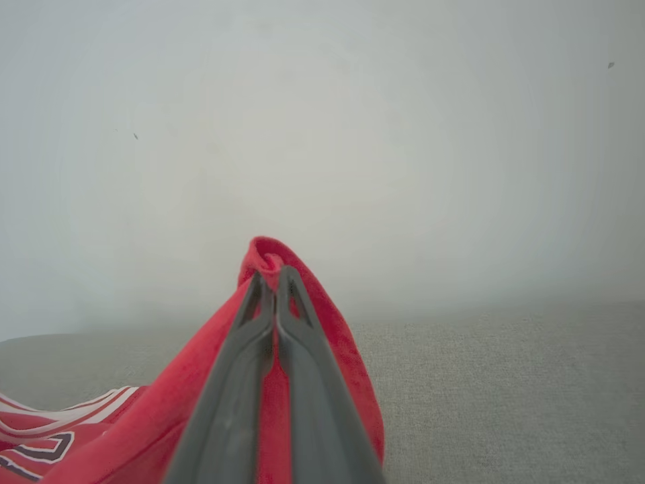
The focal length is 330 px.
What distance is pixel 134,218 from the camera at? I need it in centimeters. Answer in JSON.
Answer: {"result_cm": 52.6}
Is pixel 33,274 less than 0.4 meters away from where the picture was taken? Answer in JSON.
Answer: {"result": false}
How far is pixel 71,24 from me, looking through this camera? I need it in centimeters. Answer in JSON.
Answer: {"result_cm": 42.0}
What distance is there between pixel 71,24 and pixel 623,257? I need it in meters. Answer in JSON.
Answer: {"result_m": 0.778}
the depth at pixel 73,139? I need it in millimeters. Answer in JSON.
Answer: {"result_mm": 486}
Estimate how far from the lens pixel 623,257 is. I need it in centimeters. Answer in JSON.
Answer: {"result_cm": 43.7}
